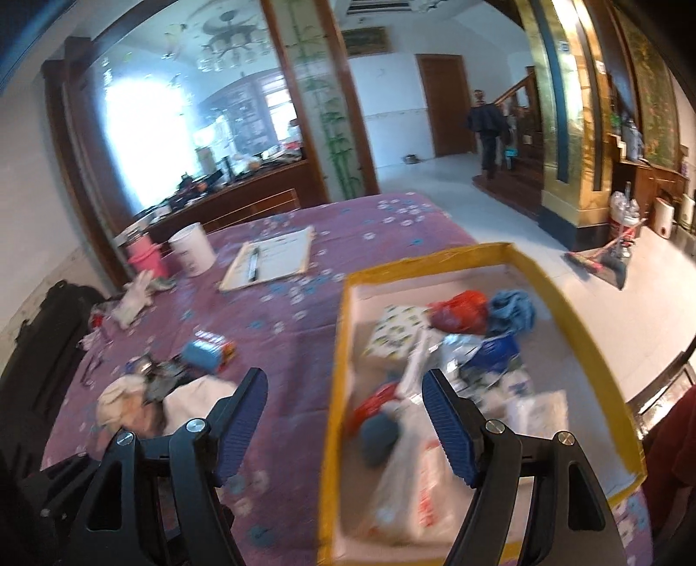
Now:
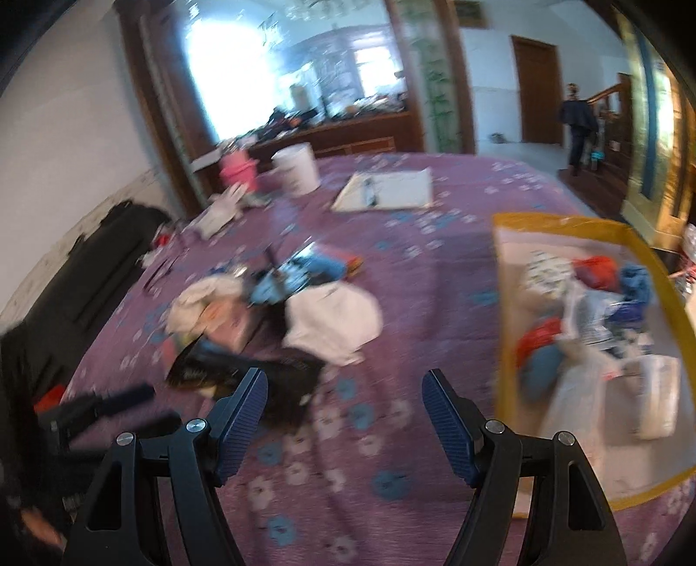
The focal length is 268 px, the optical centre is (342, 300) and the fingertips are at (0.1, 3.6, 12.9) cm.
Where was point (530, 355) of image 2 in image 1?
[360, 427]
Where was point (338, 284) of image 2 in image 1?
[205, 378]
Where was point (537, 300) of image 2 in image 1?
[383, 362]
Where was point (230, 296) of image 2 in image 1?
[137, 392]
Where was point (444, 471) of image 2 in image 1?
[298, 525]
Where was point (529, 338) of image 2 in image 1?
[361, 409]
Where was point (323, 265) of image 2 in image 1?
[199, 358]
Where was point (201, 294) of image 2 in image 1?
[115, 393]
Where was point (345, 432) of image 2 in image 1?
[226, 497]
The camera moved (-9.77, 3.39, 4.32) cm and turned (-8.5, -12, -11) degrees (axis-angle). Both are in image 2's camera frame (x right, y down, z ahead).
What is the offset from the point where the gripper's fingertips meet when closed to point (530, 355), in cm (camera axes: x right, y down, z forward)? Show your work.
Match in image 1: (360, 427)
Lens distortion: too large to triangulate
Depth ≈ 15.8 cm
Right of the camera ≈ 13.7 cm
Down from the camera ≈ 4.0 cm
Offset = (right, down, depth) - fingertips = (13.7, 4.0, 15.8) - (0.1, 3.6, 12.9) = (13.6, 0.4, 2.9) cm
Between the fingers? no
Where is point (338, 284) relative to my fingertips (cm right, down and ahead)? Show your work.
Match in image 1: (205, 378)
Lens distortion: too large to triangulate
Depth ≈ 23.7 cm
Right of the camera = (x - centre x) × depth / focal length = (338 - 342) × 23.7 / 268 = -0.4 cm
Down from the camera = (y - centre y) × depth / focal length = (284 - 300) × 23.7 / 268 = -1.4 cm
Offset = (right, down, depth) - fingertips = (-0.4, -1.4, 23.7) - (0.1, 3.6, 12.9) = (-0.5, -5.0, 10.8) cm
Between the fingers? no
